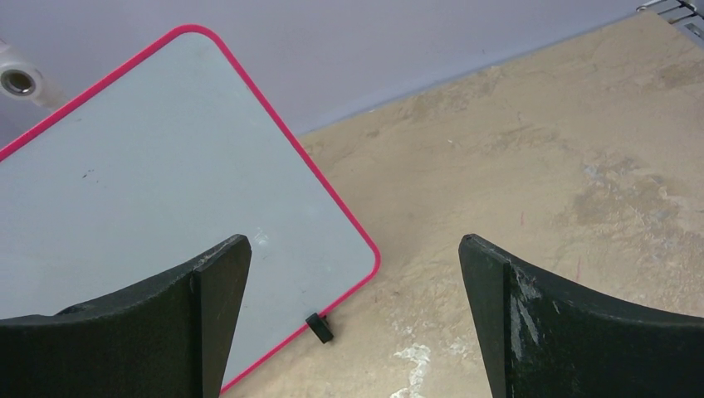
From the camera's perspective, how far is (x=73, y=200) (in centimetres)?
28.4

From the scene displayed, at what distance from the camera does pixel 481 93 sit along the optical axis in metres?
0.519

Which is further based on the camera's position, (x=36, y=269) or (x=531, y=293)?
(x=36, y=269)

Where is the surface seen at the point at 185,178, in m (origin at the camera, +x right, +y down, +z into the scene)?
(-0.145, -0.021, 0.301)

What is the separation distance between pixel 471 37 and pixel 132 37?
1.839 ft

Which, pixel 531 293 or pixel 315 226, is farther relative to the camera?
pixel 315 226

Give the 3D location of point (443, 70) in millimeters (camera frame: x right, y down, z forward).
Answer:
(142, -223, 600)

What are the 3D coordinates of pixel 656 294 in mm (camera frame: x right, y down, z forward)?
(225, 69, 270)

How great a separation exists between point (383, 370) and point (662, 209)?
0.281 metres

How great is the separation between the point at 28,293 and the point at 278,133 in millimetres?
242

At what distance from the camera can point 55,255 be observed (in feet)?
0.952

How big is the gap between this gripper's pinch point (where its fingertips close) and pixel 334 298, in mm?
227

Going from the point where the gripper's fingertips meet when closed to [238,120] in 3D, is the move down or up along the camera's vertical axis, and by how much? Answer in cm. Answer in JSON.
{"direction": "up", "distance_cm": 9.6}

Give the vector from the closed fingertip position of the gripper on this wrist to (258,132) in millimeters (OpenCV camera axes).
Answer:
(-83, -87, 158)

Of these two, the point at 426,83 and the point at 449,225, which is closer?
the point at 449,225

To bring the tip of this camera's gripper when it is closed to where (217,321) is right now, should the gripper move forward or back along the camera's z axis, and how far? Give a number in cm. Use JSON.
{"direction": "back", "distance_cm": 3.1}

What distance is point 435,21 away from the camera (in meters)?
0.547

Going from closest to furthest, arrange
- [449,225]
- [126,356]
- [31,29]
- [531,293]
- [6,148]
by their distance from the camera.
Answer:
[126,356]
[531,293]
[6,148]
[449,225]
[31,29]

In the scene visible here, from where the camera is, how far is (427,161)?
47.6 centimetres

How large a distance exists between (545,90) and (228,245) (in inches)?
18.37

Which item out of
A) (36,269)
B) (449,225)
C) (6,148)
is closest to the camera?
(6,148)

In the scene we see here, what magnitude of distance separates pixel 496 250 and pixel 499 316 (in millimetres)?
23

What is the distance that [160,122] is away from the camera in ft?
0.937

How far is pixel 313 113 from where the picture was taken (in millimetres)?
685

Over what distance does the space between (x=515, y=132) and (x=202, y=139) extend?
13.86 inches

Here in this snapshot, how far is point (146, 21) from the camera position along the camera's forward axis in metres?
0.582

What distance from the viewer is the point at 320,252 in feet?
1.141
